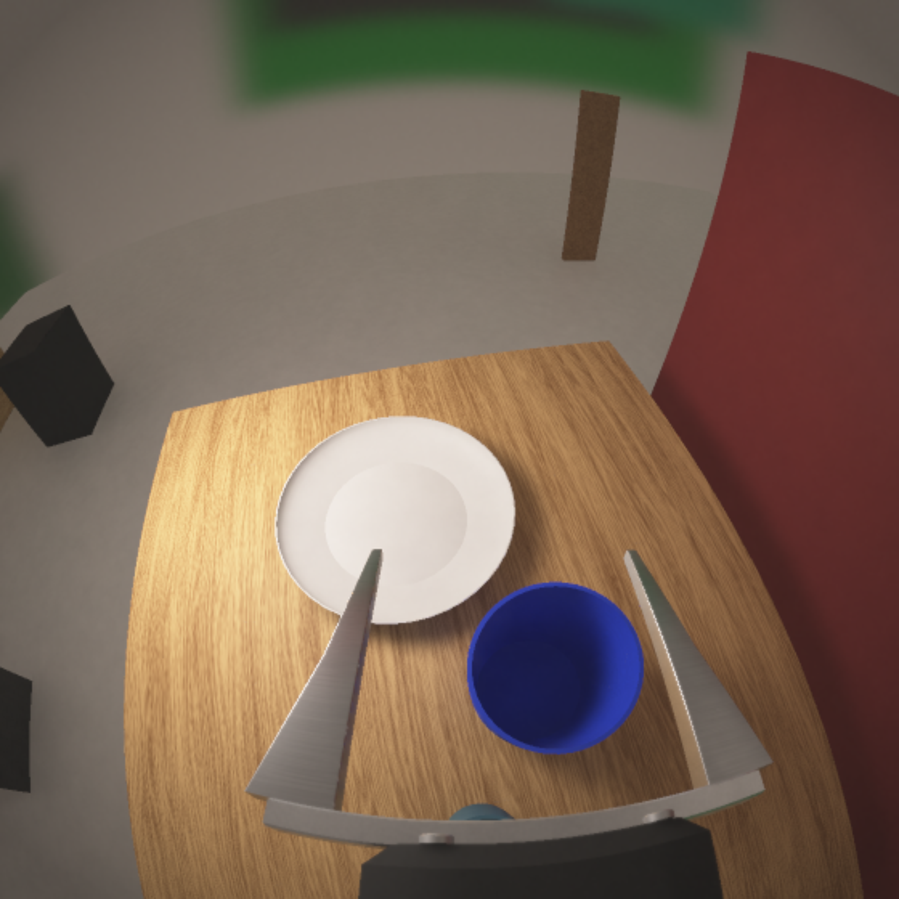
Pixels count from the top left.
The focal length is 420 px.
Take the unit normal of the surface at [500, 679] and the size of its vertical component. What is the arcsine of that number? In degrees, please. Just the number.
90
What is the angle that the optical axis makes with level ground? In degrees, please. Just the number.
50
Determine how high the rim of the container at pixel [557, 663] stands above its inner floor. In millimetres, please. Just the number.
135
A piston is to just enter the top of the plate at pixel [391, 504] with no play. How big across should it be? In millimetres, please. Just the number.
276
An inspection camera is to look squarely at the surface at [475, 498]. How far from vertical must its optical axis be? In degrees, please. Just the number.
23
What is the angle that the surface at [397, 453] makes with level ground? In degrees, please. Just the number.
22
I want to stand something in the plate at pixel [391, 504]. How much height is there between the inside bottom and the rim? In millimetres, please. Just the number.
33
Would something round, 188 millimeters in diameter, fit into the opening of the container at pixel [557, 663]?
Nope
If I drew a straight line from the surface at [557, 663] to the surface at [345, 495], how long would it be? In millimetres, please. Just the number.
321
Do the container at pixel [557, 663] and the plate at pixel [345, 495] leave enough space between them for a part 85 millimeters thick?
Nope
